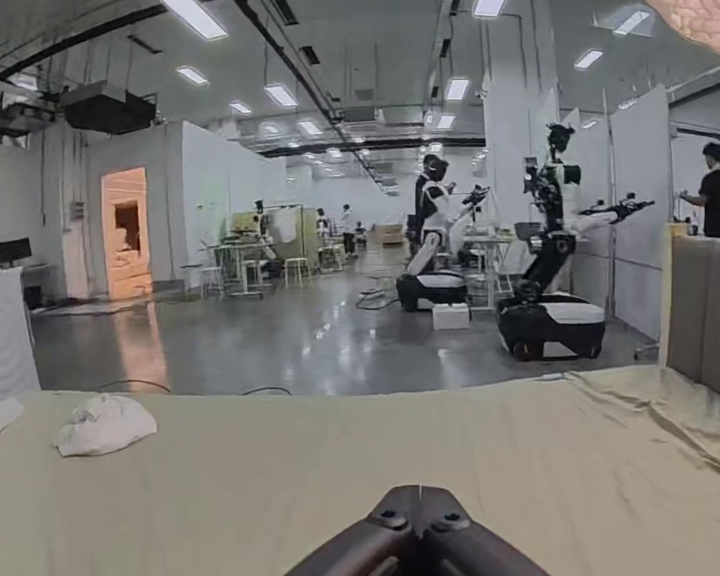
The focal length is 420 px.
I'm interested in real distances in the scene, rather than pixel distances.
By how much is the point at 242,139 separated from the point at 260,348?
522.4cm

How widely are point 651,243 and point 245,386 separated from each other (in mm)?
2843

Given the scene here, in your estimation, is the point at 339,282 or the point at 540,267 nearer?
the point at 540,267

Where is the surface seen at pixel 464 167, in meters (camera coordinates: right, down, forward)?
(1.665, -1.980, 6.489)

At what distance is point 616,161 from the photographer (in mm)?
2778

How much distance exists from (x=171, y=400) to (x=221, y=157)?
6.91m

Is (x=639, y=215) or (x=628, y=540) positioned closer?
(x=628, y=540)

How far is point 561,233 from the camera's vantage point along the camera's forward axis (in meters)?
2.38

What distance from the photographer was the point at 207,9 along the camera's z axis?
376.4 centimetres

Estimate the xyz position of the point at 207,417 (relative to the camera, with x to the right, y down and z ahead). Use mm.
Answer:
(-351, 285, 886)

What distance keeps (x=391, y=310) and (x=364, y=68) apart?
196.47 inches

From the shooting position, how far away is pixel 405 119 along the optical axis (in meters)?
7.21

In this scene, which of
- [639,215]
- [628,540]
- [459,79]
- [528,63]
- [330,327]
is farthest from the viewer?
[459,79]

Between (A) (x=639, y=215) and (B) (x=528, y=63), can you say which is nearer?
(A) (x=639, y=215)

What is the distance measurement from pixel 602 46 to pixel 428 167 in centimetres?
460.1

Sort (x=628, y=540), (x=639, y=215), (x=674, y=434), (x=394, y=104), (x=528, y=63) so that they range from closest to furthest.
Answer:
(x=628, y=540)
(x=674, y=434)
(x=639, y=215)
(x=528, y=63)
(x=394, y=104)

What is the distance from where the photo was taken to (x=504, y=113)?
17.654 ft

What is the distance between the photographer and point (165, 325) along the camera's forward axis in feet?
14.45

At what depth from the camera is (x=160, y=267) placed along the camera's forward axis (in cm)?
668.5

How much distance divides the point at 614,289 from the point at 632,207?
114.8 cm

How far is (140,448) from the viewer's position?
0.74 metres

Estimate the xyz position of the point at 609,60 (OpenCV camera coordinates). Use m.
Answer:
(4.129, -4.044, 5.643)

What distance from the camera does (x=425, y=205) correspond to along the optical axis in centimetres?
410.1
